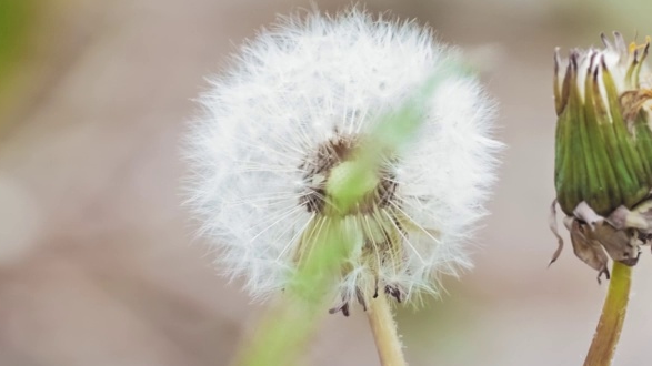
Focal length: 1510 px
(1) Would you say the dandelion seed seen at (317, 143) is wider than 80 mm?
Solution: no
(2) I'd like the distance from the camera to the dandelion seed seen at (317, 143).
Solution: 19.2 cm
